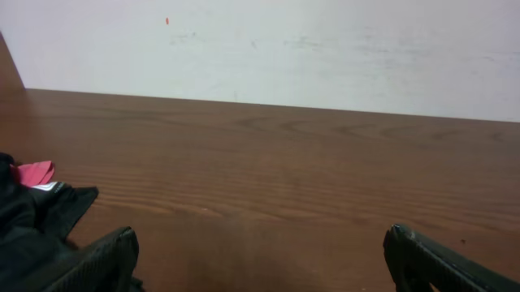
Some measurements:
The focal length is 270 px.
**Question:** Is the gripper going to be short of the bunched black garment at pixel (33, 219) even after moving 8 centimetres in the direction it points? Return a boolean.
**Answer:** True

**Question:** From the wrist camera view, is the bunched black garment at pixel (33, 219) on the gripper's left side? Return a boolean.
**Answer:** True

